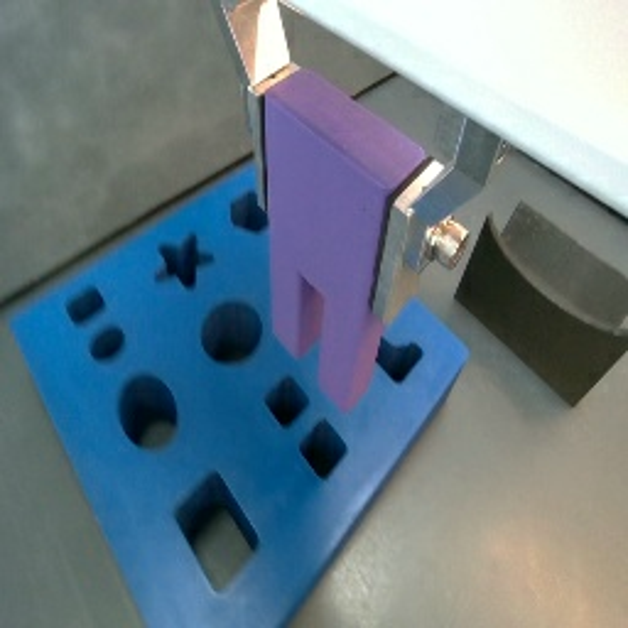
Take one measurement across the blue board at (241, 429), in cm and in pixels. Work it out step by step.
Actual size ≈ 23.7 cm
Endpoints: (63, 288), (356, 521)
Size in pixels = sqrt((356 - 63)^2 + (521 - 288)^2) = 374 px
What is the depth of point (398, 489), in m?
0.274
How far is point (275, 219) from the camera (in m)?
0.158
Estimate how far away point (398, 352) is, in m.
0.277
